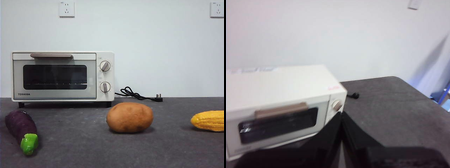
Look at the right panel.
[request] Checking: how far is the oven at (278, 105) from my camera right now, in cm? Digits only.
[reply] 43.7
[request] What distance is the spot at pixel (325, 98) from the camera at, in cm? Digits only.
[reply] 51.2
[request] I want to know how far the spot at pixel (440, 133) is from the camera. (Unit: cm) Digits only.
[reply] 74.9
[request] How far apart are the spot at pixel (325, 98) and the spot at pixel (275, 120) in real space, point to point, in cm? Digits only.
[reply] 16.6
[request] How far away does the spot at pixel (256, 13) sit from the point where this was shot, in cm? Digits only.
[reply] 62.1
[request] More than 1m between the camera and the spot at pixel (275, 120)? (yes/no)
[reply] No.
